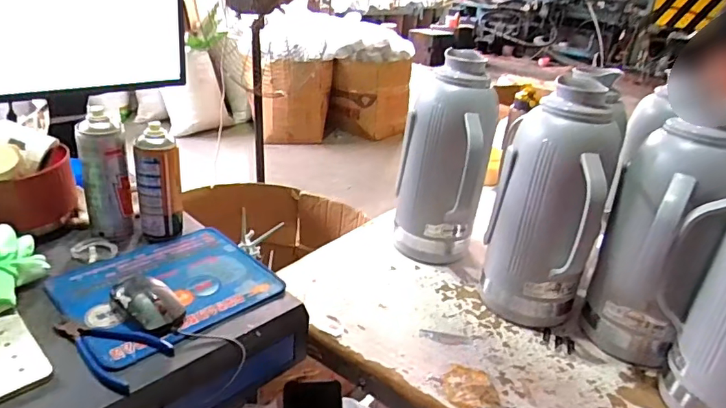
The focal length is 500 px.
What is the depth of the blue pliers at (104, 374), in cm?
58.9
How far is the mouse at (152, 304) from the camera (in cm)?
64.4
